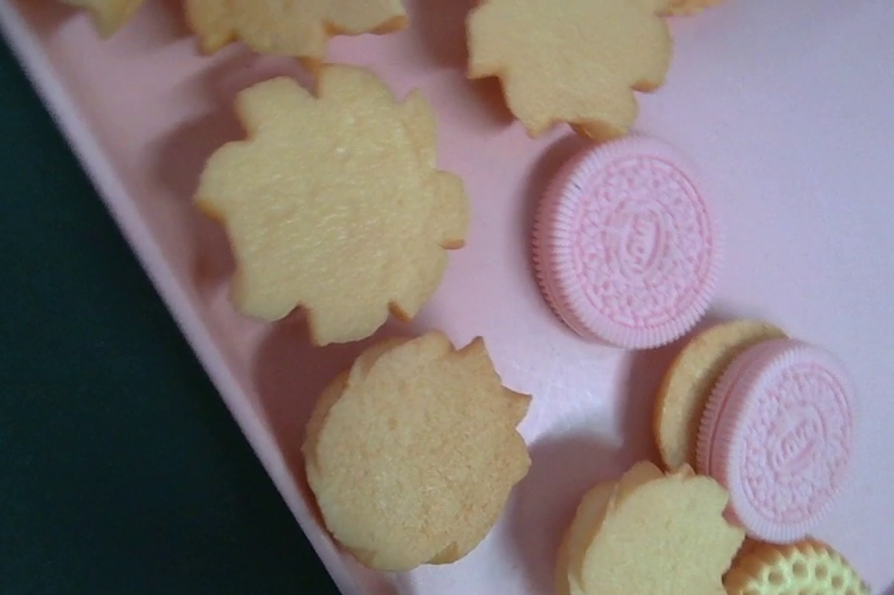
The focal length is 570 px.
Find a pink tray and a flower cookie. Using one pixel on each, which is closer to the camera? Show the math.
Pink tray: at (799, 99), depth ≈ 13.4 cm
Flower cookie: at (328, 193), depth ≈ 8.9 cm
Depths: 8.9 < 13.4
Closer: flower cookie
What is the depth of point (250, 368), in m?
0.100
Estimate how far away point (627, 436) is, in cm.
12.2
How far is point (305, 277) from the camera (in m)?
0.088
